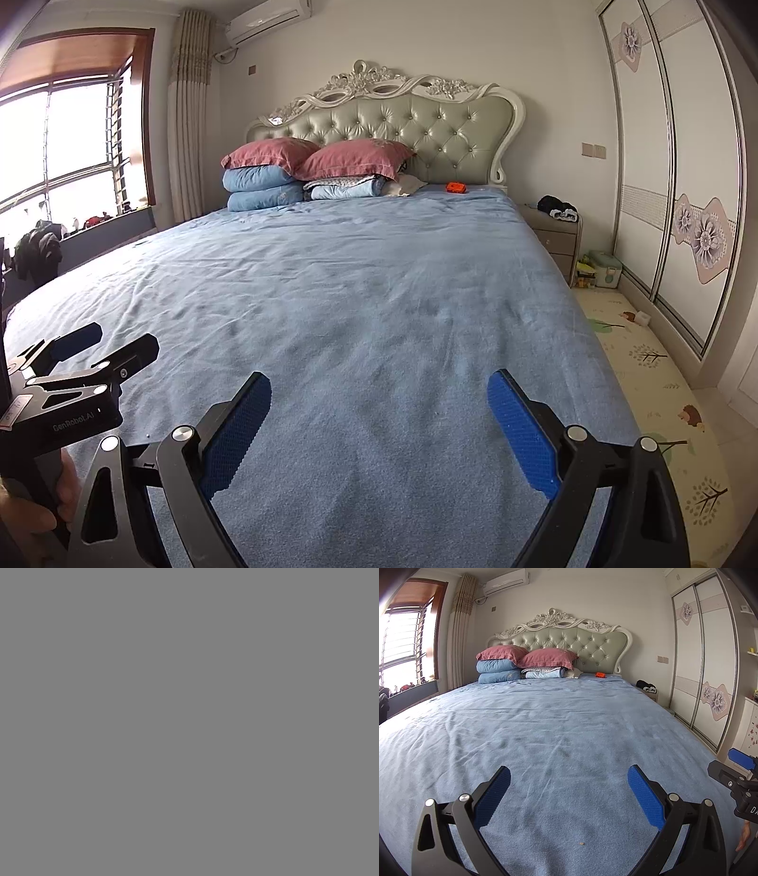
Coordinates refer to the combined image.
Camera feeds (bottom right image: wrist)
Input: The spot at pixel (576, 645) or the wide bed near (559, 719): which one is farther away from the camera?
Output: the spot at pixel (576, 645)
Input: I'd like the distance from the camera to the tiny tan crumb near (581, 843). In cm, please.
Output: 11.3 centimetres
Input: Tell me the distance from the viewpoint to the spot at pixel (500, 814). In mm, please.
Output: 139 millimetres
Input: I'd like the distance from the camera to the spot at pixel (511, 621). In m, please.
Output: 1.649 metres
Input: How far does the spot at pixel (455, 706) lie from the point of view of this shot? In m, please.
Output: 0.596 metres
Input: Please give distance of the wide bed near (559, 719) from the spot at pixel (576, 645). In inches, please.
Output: 62.9 inches
